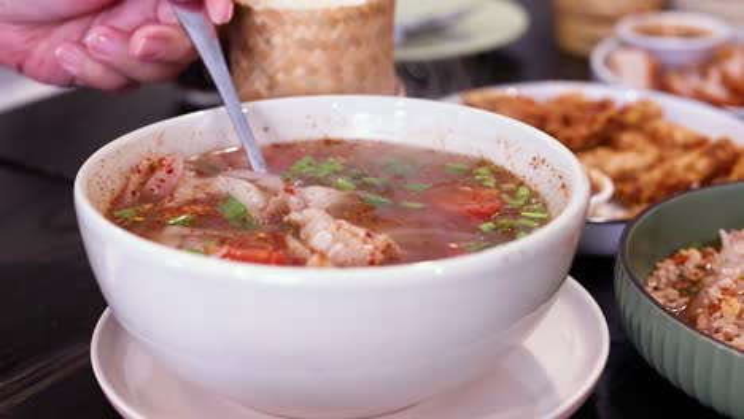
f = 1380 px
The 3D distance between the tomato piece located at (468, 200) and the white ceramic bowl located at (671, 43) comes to 509 millimetres.
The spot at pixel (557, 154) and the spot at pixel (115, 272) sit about 169 millimetres from each other.
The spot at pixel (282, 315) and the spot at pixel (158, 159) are 123 millimetres apart.
